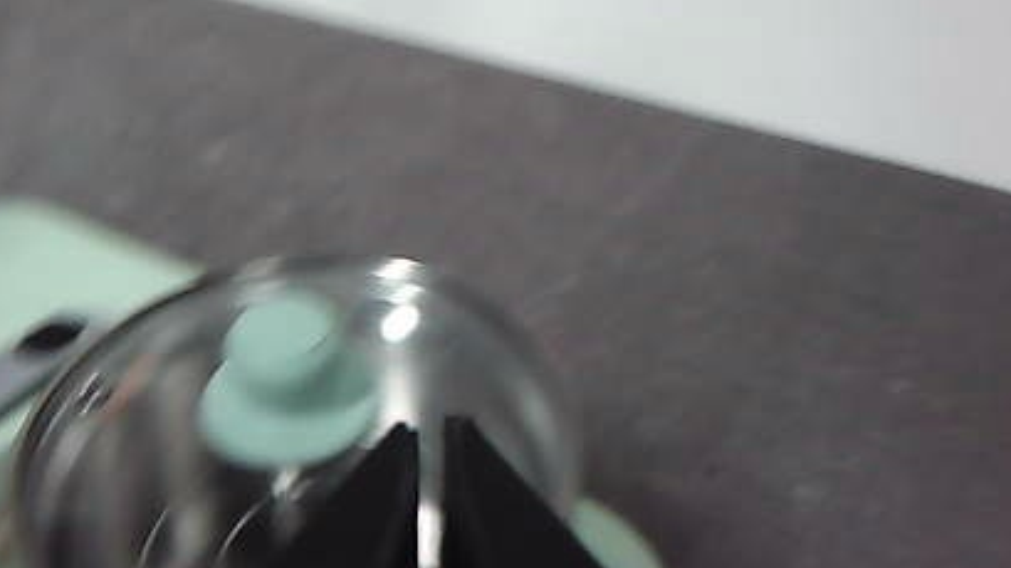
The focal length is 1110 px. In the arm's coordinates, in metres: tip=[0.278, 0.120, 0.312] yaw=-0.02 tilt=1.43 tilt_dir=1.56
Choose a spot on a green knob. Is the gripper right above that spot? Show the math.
Green knob: at (285, 356)
Where the gripper would land: below the image
Error right in the image: about -0.043 m
Error up in the image: about 0.139 m
Image right, in the arm's axes = (cos(yaw), sin(yaw)) = (cos(-0.02), sin(-0.02)) = (1.000, -0.020)
Image up, in the arm's axes = (-sin(yaw), cos(yaw)) = (0.020, 1.000)
Move = error right * image right + error up * image up = -0.043 * (1.000, -0.020) + 0.139 * (0.020, 1.000) = (-0.040, 0.140) m
Goal = tip + move = (0.278, 0.120) + (-0.040, 0.140) = (0.238, 0.260) m
Length of the move = sqrt((-0.040)^2 + 0.140^2) = 0.146 m
Lined up (within 0.02 m)? 0.146 >= 0.02, so no
